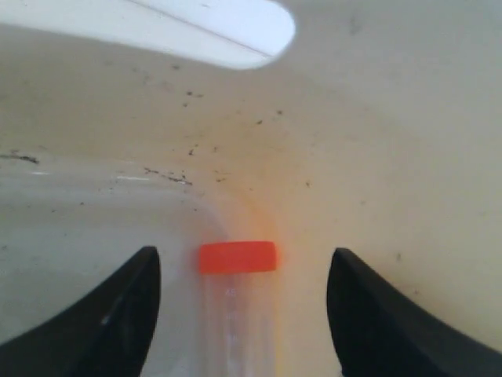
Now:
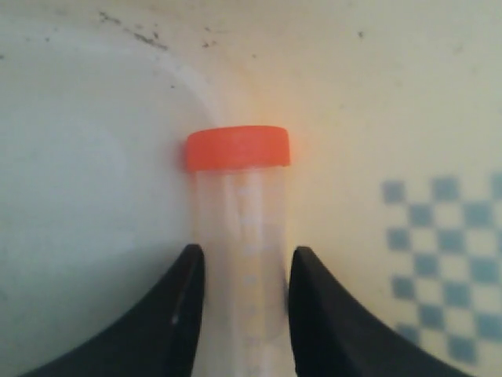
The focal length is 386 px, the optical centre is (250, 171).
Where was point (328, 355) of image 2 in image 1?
on the gripper
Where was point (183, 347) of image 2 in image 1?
on the gripper
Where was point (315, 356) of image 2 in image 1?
on the gripper
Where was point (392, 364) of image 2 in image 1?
on the gripper
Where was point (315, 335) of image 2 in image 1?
on the gripper
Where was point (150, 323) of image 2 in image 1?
on the gripper
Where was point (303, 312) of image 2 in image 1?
on the gripper
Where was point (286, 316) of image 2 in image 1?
on the gripper
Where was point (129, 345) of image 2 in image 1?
on the gripper
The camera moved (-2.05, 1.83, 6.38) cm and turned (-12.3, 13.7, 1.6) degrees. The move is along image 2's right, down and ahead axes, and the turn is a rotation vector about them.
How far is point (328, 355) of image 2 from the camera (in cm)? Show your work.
Match in image 1: it moves with the camera, so can't triangulate
Estimated depth ≈ 6.8 cm
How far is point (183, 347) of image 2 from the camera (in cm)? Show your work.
Match in image 1: it moves with the camera, so can't triangulate
Estimated depth ≈ 6.7 cm
